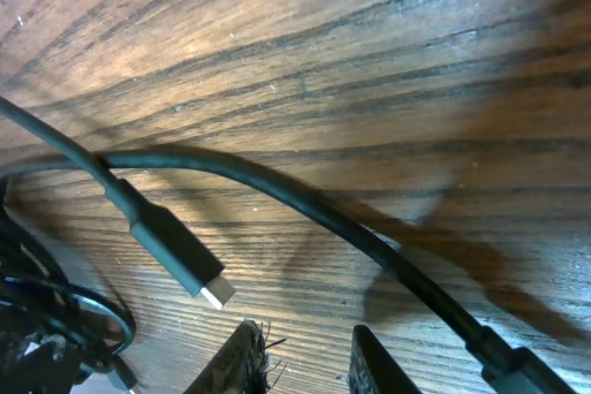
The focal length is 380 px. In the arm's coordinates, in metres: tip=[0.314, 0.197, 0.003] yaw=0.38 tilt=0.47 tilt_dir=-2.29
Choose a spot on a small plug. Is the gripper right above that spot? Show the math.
Small plug: pixel (122, 378)
Spot straight below the gripper: (330, 307)
Offset right in the picture ≈ -0.130 m
Offset up in the picture ≈ -0.132 m
Picture right, in the arm's axes = (cos(yaw), sin(yaw)) = (cos(0.38), sin(0.38)) = (0.929, 0.371)
Picture up, in the arm's axes = (-sin(yaw), cos(yaw)) = (-0.371, 0.929)
Move = offset right × picture right + offset up × picture up = -0.130 × (0.929, 0.371) + (-0.132) × (-0.371, 0.929) = (-0.072, -0.171) m
Goal = tip + move = (0.314, 0.197) + (-0.072, -0.171) = (0.242, 0.026) m
Length of the move = √((-0.072)² + (-0.171)²) = 0.186 m
Lined up (within 0.02 m)? 0.186 ≥ 0.02, so no
